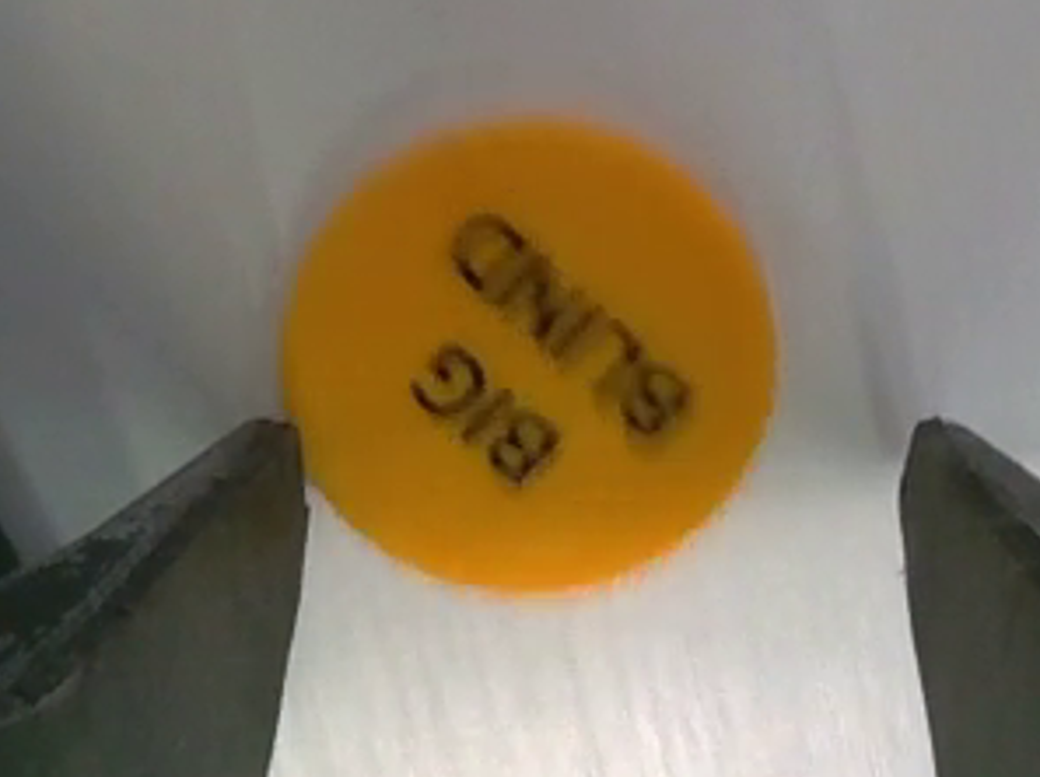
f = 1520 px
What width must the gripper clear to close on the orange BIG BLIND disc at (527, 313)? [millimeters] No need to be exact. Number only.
47
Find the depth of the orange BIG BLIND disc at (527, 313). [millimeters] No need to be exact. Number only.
145
